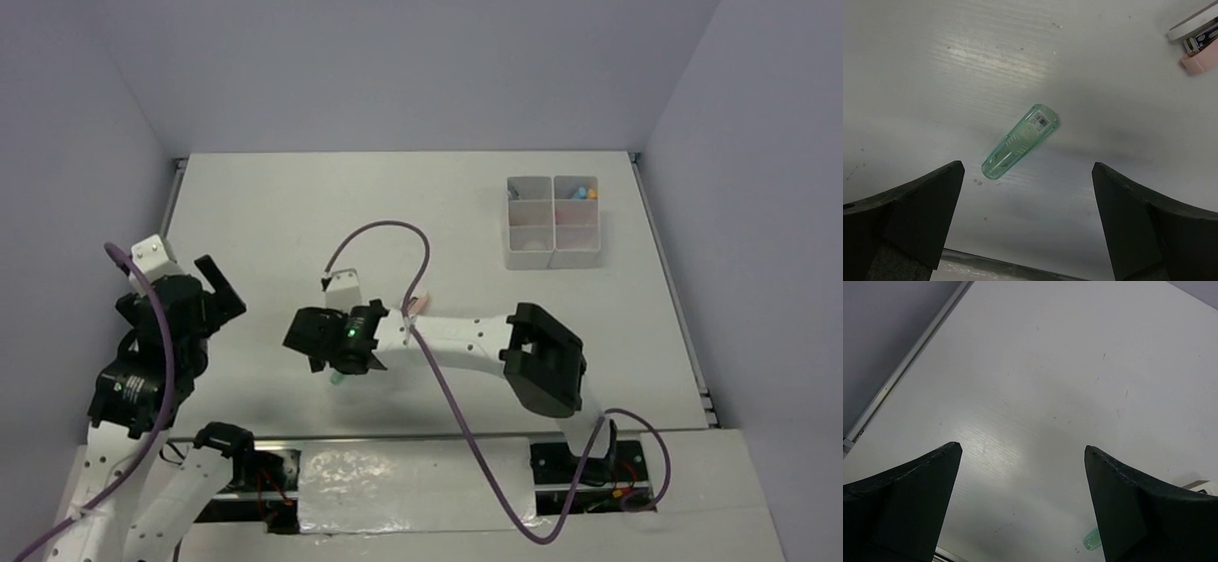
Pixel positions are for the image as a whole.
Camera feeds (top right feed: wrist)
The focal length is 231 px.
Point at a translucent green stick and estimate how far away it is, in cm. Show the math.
Position in the image: (1020, 141)
Edges: (985, 176), (1052, 110)
Size in the image = sqrt((1052 - 985)^2 + (176 - 110)^2) = 94 px
True size: about 8.6 cm
Distance = focal length * true size / size in the image = 231 * 8.6 / 94 = 21.1 cm
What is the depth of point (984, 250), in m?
0.239
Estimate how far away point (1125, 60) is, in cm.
19.5
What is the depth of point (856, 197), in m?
0.232
